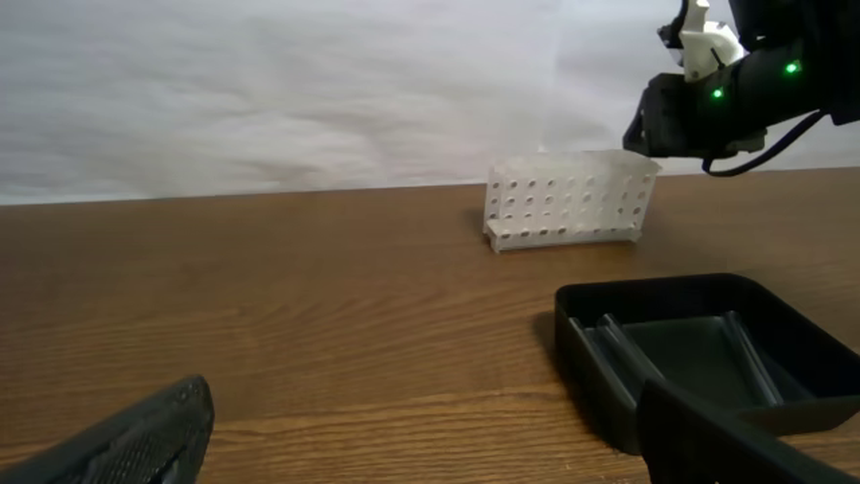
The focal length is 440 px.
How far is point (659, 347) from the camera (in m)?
0.355
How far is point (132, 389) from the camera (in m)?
0.309
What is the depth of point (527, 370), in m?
0.334
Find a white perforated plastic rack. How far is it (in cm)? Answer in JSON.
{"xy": [566, 199], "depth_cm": 47.5}
